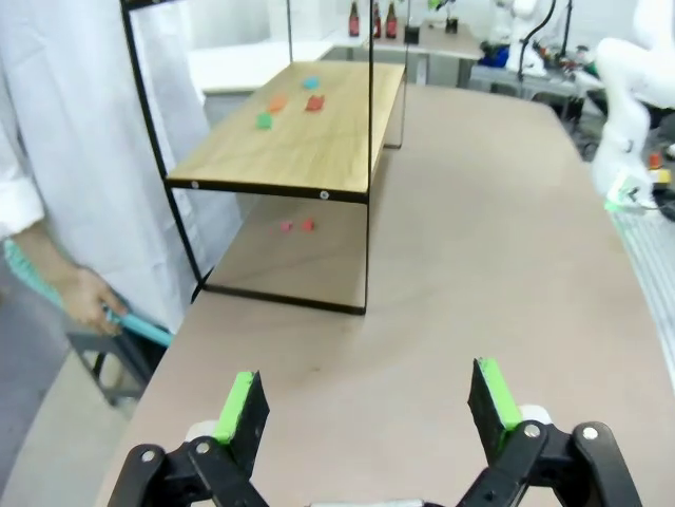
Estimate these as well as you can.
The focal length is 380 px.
How far is it from the spot at x=438, y=63 over to the spot at x=76, y=112, in cm?
321 cm
how far away is the spot at x=76, y=112 from the camera in this shot
Report lengths in cm.
38 cm
Do you think the spot at x=522, y=237 or the spot at x=248, y=19 is closer to the camera?
The spot at x=522, y=237
